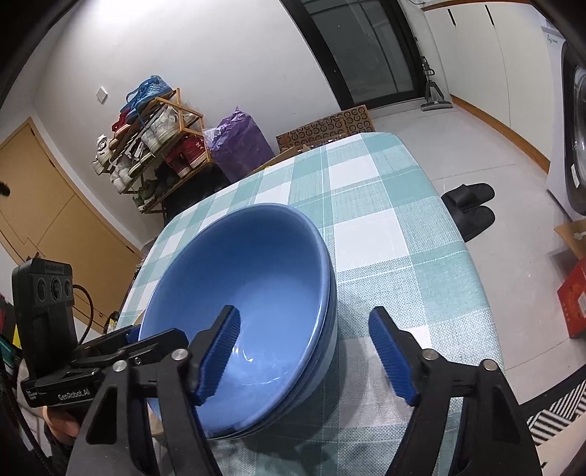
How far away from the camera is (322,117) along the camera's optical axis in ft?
3.279

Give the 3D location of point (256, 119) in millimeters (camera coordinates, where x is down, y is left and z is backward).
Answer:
(-696, 243, -1005)

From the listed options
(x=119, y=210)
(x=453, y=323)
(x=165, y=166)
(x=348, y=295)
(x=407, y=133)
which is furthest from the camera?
(x=119, y=210)

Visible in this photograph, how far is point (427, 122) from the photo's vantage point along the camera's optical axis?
117.8cm

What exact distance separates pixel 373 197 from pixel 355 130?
890 millimetres

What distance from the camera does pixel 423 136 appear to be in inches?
43.12

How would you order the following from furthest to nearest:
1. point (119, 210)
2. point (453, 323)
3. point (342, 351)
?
point (119, 210), point (342, 351), point (453, 323)

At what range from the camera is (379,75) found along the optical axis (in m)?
1.247

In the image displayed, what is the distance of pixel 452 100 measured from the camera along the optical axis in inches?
46.92

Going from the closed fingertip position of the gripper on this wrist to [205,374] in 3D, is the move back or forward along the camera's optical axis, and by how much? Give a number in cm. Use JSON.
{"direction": "back", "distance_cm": 6.0}

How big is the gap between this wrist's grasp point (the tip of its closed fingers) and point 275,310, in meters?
0.076

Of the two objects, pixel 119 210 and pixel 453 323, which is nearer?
pixel 453 323

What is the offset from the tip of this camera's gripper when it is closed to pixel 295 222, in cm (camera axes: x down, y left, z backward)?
(-5.7, 0.6, -2.2)

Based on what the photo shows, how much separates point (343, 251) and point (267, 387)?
15.8cm

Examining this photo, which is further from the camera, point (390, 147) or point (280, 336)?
point (390, 147)

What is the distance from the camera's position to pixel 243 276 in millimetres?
209

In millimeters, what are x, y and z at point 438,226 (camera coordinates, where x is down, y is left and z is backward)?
(-28, -141, -204)

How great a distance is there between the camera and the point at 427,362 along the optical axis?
0.224ft

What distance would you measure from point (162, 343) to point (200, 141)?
1.087 meters

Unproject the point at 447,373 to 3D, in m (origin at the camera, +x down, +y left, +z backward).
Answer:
(0.044, -0.052, -0.061)

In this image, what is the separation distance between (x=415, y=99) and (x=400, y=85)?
167mm

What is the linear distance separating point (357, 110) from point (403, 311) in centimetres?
107.7

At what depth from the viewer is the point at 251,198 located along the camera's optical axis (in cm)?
43.0

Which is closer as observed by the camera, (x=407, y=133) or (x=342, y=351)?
(x=342, y=351)

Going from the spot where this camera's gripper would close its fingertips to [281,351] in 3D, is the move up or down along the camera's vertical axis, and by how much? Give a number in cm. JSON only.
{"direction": "down", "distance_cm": 4.7}

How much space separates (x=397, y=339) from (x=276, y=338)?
126 mm

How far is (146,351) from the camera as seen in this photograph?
0.108 meters
